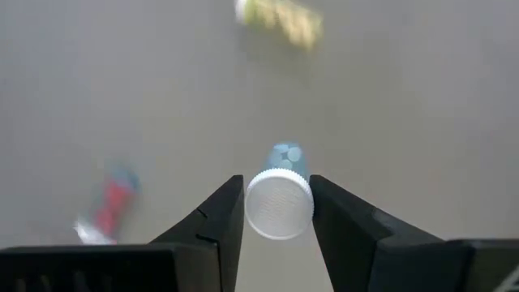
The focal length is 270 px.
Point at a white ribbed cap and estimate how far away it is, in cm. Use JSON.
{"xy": [278, 195], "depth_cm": 9.1}
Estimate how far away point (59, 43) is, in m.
0.247
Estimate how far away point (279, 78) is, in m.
0.205
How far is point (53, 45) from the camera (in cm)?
24.9
